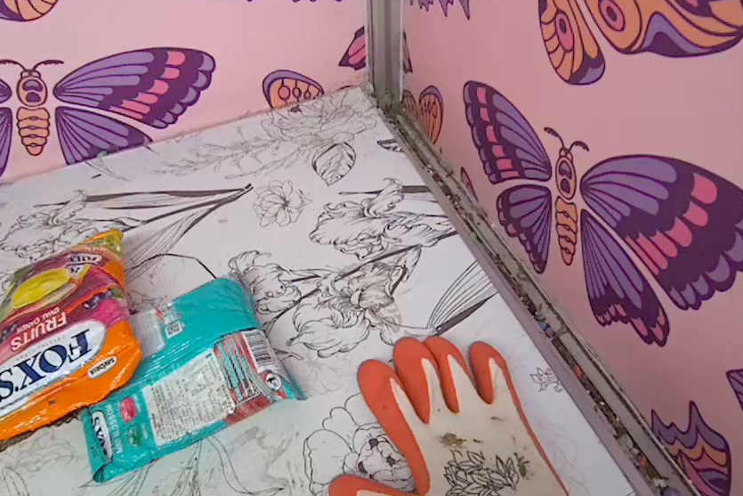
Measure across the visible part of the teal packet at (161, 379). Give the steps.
True span ≈ 14.0 cm
Edges: (82, 413), (266, 336)
Span in pixels = √((266 − 82)² + (413 − 336)²) = 199 px
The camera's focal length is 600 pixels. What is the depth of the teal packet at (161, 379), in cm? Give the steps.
Depth = focal length × true span ÷ span in pixels = 600 × 14.0 ÷ 199 = 42.2 cm
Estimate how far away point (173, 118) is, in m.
0.712
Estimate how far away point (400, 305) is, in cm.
49.1
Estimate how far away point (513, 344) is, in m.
0.454
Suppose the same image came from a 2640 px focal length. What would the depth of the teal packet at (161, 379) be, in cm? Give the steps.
Depth = focal length × true span ÷ span in pixels = 2640 × 14.0 ÷ 199 = 185.7 cm
